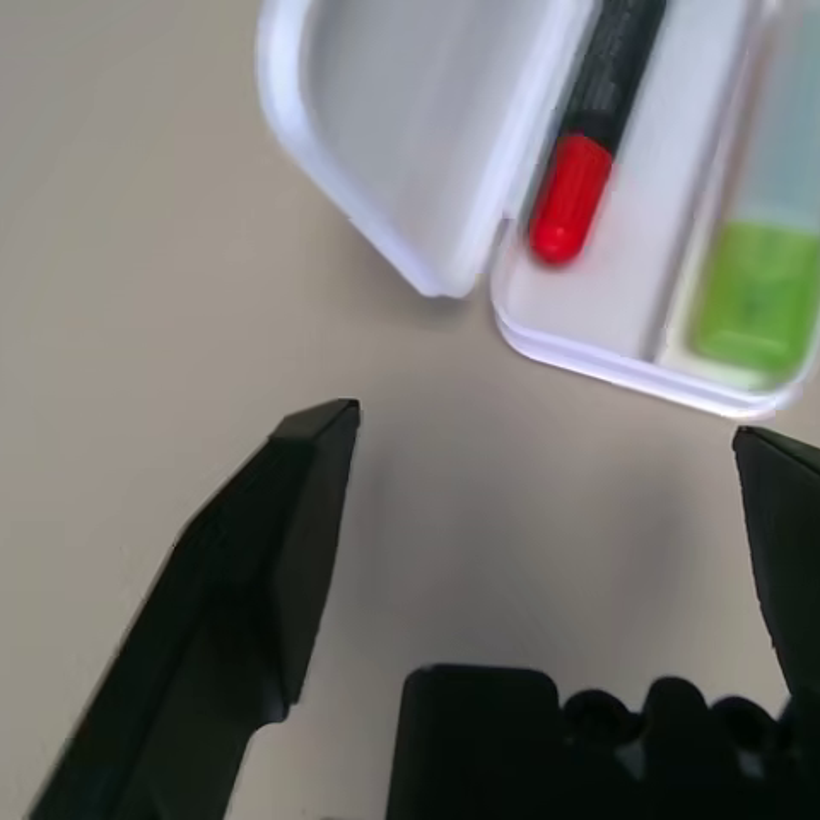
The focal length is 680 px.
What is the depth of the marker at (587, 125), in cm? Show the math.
Physical span ≈ 1.7 cm
Opposite edges: (565, 118), (621, 137)
Span in pixels = √((621 - 565)² + (137 - 118)²) = 59 px
Distance from the camera = focal length · physical span / span in pixels = 680 · 1.7 / 59 = 19.6 cm
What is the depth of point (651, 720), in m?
0.060
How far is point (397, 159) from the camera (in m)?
0.144
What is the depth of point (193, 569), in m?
0.079
